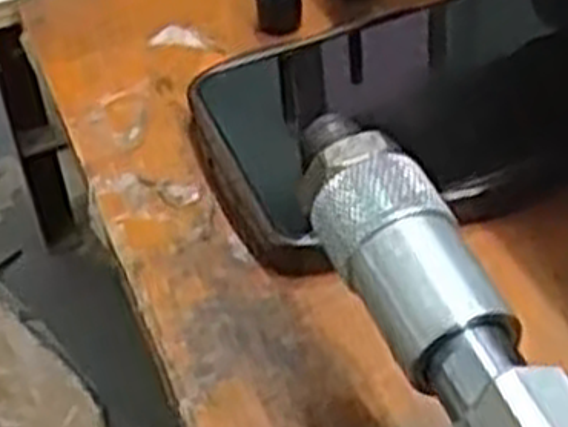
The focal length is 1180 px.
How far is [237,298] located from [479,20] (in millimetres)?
219

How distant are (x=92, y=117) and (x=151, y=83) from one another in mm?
22

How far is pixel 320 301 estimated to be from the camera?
0.299 meters

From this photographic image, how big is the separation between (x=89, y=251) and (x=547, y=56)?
0.849 m

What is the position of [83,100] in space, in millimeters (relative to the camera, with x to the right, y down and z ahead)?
(-61, -34, 358)

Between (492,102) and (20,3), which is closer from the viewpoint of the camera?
(20,3)

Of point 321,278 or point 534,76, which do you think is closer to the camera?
point 321,278

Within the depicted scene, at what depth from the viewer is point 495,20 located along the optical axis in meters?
0.479

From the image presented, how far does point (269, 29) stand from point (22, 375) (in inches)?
12.95

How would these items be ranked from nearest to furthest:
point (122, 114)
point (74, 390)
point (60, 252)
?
point (122, 114)
point (74, 390)
point (60, 252)

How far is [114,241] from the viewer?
1.038ft

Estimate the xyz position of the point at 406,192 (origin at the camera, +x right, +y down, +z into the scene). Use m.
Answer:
(0.022, -0.004, 0.220)

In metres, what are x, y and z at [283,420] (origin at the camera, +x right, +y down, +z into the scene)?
(0.000, 0.047, 0.276)

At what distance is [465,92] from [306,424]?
26.3 centimetres

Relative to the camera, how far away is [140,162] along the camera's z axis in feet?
1.105

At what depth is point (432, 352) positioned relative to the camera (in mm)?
202

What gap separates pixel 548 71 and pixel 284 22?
177mm

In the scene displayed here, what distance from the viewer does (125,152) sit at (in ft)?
1.114

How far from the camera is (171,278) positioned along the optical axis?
1.010 ft

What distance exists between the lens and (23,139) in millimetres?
1179

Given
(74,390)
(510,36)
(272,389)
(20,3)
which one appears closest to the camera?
(272,389)

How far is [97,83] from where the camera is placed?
362 mm

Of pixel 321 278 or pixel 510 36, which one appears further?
pixel 510 36
